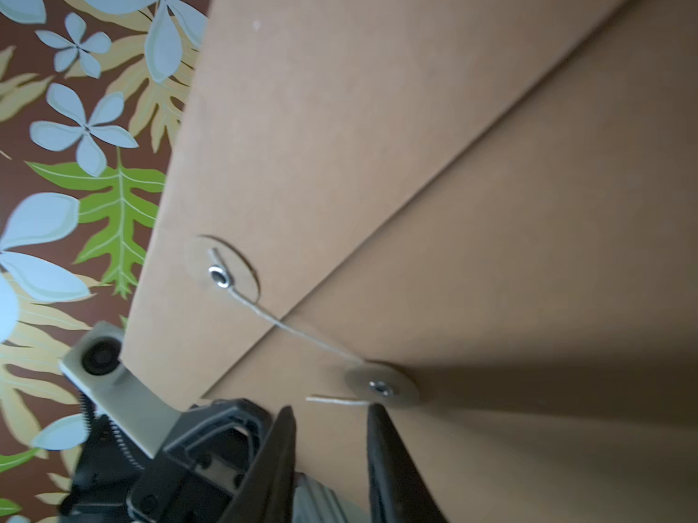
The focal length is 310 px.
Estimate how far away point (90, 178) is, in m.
0.543
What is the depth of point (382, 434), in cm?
7.9
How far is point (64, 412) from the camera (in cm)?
54.0
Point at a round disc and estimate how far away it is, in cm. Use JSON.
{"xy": [378, 382], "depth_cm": 9.4}
